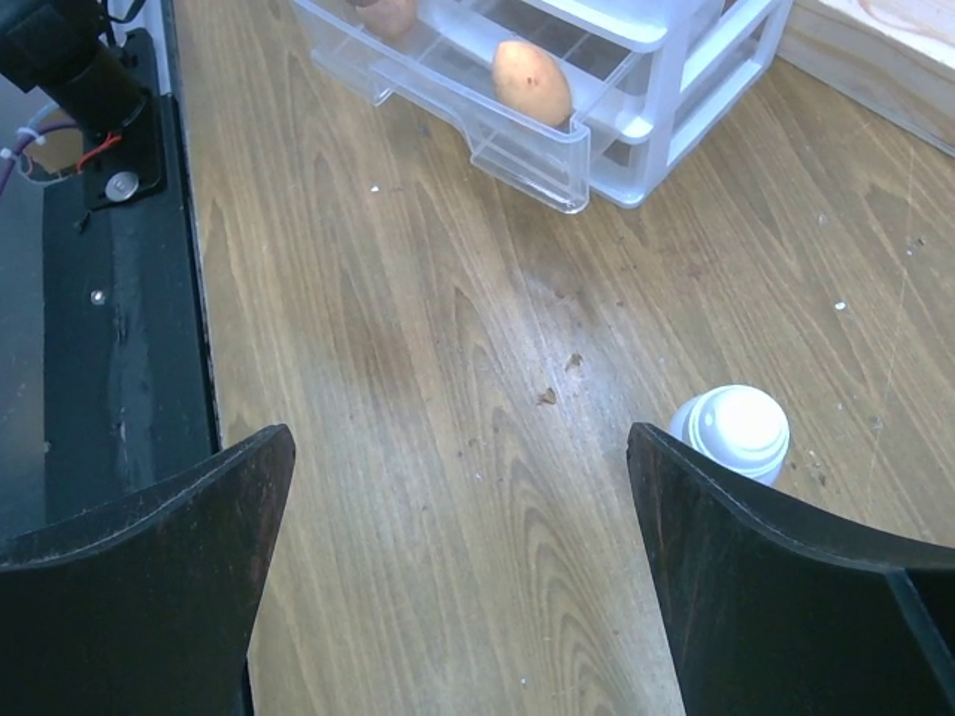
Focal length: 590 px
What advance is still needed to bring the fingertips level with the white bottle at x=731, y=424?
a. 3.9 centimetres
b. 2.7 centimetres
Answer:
b. 2.7 centimetres
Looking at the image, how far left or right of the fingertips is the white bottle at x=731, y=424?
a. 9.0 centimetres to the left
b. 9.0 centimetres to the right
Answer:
b. 9.0 centimetres to the right
